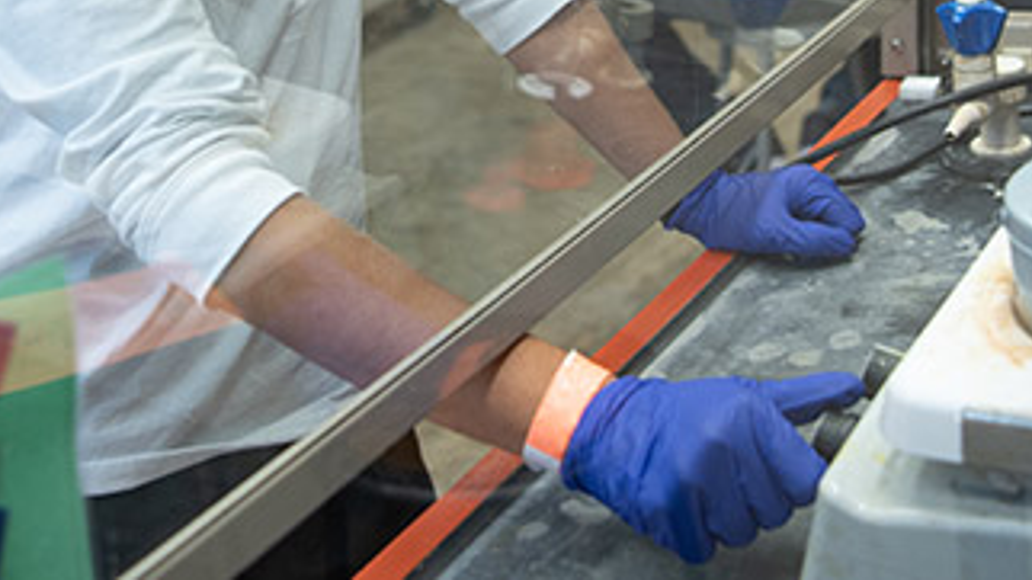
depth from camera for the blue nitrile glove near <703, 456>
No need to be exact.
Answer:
129 centimetres
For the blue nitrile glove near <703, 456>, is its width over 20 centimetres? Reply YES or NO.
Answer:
NO
